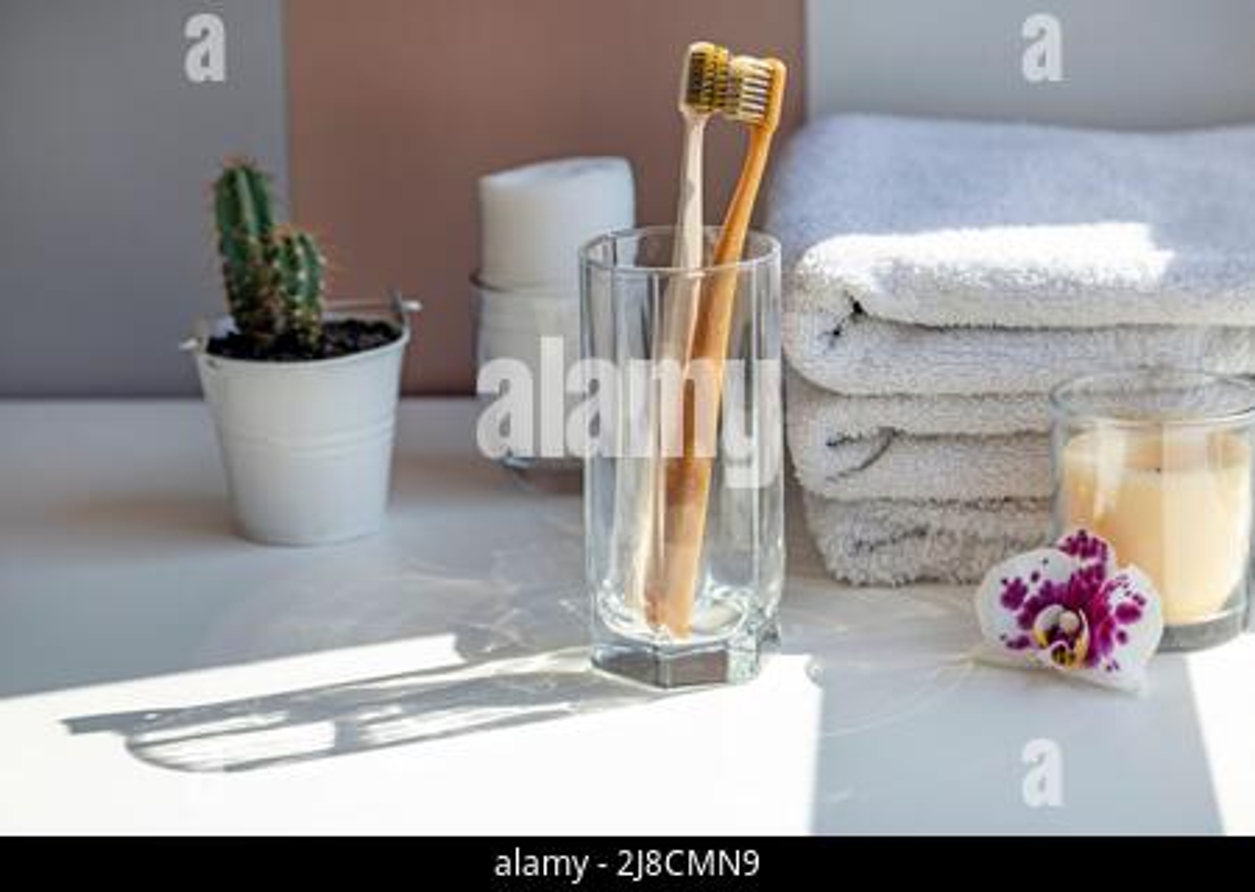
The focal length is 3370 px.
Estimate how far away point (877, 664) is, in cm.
111.7
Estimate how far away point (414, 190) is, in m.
1.367
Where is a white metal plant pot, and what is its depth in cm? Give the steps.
Position in the image: (305, 439)
Edges: (230, 319), (327, 542)
Apparent size = sqrt((327 - 230)^2 + (542 - 319)^2) = 243 px
Physical size: about 8.8 cm
Depth = focal length * physical size / apparent size = 3370 * 8.8 / 243 = 122.0 cm
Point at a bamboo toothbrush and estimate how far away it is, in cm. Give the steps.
Position in the image: (676, 310)
Edges: (648, 617), (704, 43)
Apparent size = sqrt((704 - 648)^2 + (617 - 43)^2) = 577 px
Physical size: about 18.5 cm
Depth = focal length * physical size / apparent size = 3370 * 18.5 / 577 = 108.1 cm
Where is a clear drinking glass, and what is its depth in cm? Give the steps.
Position in the image: (681, 455)
Edges: (665, 227), (687, 684)
Apparent size = sqrt((687 - 665)^2 + (684 - 227)^2) = 458 px
Physical size: about 14.9 cm
Depth = focal length * physical size / apparent size = 3370 * 14.9 / 458 = 109.6 cm
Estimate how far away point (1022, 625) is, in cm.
110.4
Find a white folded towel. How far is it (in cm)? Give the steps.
Position in the image: (921, 466)
Edges: (793, 461), (1050, 472)
Apparent size = sqrt((1050 - 793)^2 + (472 - 461)^2) = 257 px
Physical size: about 8.8 cm
Depth = focal length * physical size / apparent size = 3370 * 8.8 / 257 = 115.4 cm
